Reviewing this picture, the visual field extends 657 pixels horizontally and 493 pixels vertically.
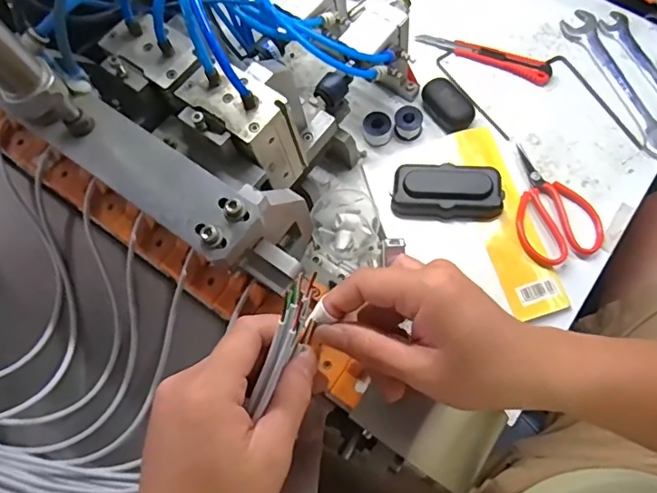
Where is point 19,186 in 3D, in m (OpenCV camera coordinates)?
(-0.241, -0.048, 0.432)

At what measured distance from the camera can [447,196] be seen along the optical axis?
48.5 cm

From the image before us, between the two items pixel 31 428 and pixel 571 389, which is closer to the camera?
pixel 571 389

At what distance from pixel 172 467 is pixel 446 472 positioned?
16.6cm

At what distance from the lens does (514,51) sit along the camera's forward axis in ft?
1.866

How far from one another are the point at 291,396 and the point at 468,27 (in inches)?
19.03

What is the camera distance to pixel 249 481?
24.9 cm

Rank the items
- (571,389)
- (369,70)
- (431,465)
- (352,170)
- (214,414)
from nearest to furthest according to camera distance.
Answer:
(214,414)
(571,389)
(431,465)
(369,70)
(352,170)

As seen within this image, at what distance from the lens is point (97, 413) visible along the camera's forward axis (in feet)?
1.212

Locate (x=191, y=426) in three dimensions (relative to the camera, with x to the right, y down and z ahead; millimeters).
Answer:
(-61, 82, 249)

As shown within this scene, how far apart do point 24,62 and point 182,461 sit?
0.236m

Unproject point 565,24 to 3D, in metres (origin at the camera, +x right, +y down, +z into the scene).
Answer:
(0.274, -0.255, 0.559)

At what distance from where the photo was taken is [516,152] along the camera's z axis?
0.517 metres

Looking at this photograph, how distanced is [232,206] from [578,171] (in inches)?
14.88

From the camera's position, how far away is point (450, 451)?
1.064 ft

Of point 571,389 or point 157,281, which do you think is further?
point 157,281

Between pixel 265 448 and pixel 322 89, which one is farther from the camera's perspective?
pixel 322 89

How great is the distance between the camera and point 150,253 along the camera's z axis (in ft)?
1.292

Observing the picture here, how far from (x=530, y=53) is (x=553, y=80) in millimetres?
47

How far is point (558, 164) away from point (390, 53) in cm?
20.9

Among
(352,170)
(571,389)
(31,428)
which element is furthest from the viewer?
(352,170)

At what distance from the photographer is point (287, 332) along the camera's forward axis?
0.262 m

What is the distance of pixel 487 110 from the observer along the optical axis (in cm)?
53.5
